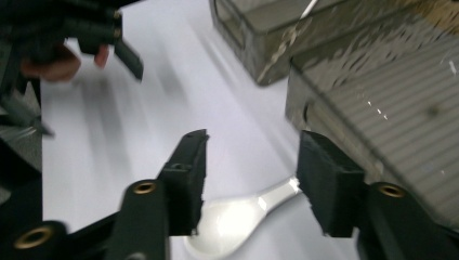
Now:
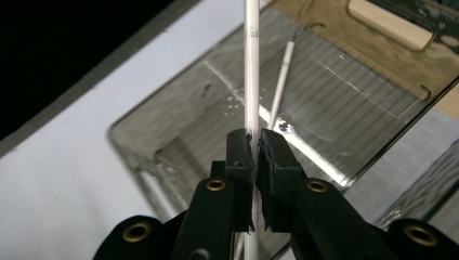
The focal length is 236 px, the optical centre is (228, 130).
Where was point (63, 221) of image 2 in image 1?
[138, 49]
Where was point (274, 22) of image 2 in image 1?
out of view
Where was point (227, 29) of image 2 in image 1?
out of view
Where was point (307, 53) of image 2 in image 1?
out of view
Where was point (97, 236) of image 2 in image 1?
[161, 58]
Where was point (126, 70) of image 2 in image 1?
out of view
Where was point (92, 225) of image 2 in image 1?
[159, 53]
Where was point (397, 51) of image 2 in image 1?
out of view
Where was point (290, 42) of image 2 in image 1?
out of view
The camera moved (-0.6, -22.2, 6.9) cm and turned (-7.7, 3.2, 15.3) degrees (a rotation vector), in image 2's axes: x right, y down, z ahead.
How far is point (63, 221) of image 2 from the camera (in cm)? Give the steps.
Match in image 1: (138, 49)
Lens distortion: small
Without the rotation = (138, 49) rotated by (7.7, -3.2, -15.3) degrees = (93, 41)
Parallax in y = 41 - 221 = -180 px
Pixels from centre = 41 - 130 = -89 px
Depth = (focal length · move down - pixels from centre · move ahead) / parallax = (236 · (-22.2) - (-89) · 6.9) / (-180) = (-5239.2 - (-614.1)) / (-180) = -4625.1 / (-180) = 25.7 cm
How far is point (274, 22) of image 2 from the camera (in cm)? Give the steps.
Match in image 1: out of view, so can't triangulate
Depth by eye ≈ 24.8 cm
